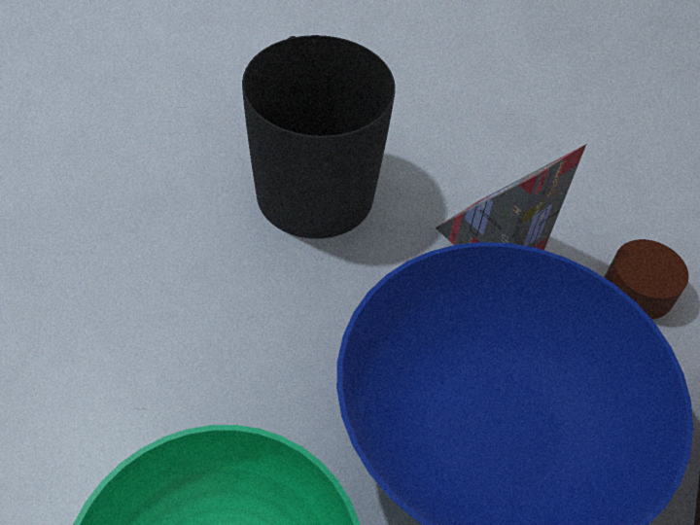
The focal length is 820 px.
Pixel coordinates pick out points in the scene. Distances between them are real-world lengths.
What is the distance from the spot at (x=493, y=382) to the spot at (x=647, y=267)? 127 millimetres
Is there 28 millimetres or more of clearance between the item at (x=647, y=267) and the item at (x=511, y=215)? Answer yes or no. Yes
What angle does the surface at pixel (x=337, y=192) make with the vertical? 3 degrees
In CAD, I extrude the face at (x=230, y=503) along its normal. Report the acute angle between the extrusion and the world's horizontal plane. 56 degrees
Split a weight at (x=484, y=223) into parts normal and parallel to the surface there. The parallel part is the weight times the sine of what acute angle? 90 degrees
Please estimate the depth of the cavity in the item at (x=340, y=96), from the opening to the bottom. 94 millimetres
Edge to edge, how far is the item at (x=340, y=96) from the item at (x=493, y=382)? 70 millimetres
